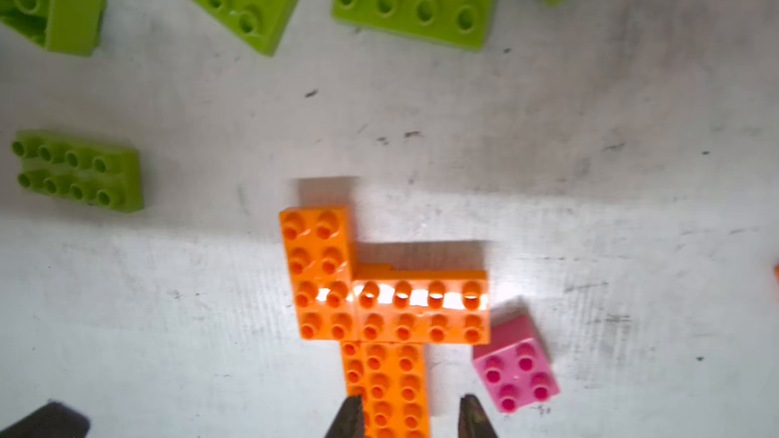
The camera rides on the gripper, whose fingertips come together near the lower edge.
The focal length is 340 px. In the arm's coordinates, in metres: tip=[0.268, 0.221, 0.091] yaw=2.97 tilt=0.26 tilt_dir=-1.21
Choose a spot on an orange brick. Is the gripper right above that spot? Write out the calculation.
Orange brick: at (411, 306)
Spot straight below the gripper: (430, 309)
Offset right in the image ≈ -0.008 m
Offset up in the image ≈ 0.002 m
Image right, in the arm's axes = (cos(yaw), sin(yaw)) = (cos(2.97), sin(2.97)) = (-0.985, 0.171)
Image up, in the arm's axes = (-sin(yaw), cos(yaw)) = (-0.171, -0.985)
Move = offset right × image right + offset up × image up = -0.008 × (-0.985, 0.171) + 0.002 × (-0.171, -0.985) = (0.008, -0.003) m
New position = tip + move = (0.268, 0.221) + (0.008, -0.003) = (0.276, 0.218) m
Length of the move = √(0.008² + (-0.003)²) = 0.009 m
Lined up (within 0.02 m)? 0.009 < 0.02, so yes
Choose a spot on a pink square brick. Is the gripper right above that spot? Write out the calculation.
Pink square brick: at (511, 365)
Spot straight below the gripper: (430, 309)
Offset right in the image ≈ 0.039 m
Offset up in the image ≈ -0.026 m
Image right, in the arm's axes = (cos(yaw), sin(yaw)) = (cos(2.97), sin(2.97)) = (-0.985, 0.171)
Image up, in the arm's axes = (-sin(yaw), cos(yaw)) = (-0.171, -0.985)
Move = offset right × image right + offset up × image up = 0.039 × (-0.985, 0.171) + (-0.026) × (-0.171, -0.985) = (-0.034, 0.032) m
New position = tip + move = (0.268, 0.221) + (-0.034, 0.032) = (0.234, 0.253) m
Length of the move = √((-0.034)² + 0.032²) = 0.047 m
Lined up (within 0.02 m)? 0.047 ≥ 0.02, so no
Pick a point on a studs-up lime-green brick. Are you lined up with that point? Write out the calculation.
Studs-up lime-green brick: at (72, 168)
Spot straight below the gripper: (430, 309)
Offset right in the image ≈ -0.188 m
Offset up in the image ≈ 0.057 m
Image right, in the arm's axes = (cos(yaw), sin(yaw)) = (cos(2.97), sin(2.97)) = (-0.985, 0.171)
Image up, in the arm's axes = (-sin(yaw), cos(yaw)) = (-0.171, -0.985)
Move = offset right × image right + offset up × image up = -0.188 × (-0.985, 0.171) + 0.057 × (-0.171, -0.985) = (0.175, -0.088) m
New position = tip + move = (0.268, 0.221) + (0.175, -0.088) = (0.443, 0.133) m
Length of the move = √(0.175² + (-0.088)²) = 0.196 m
Lined up (within 0.02 m)? 0.196 ≥ 0.02, so no
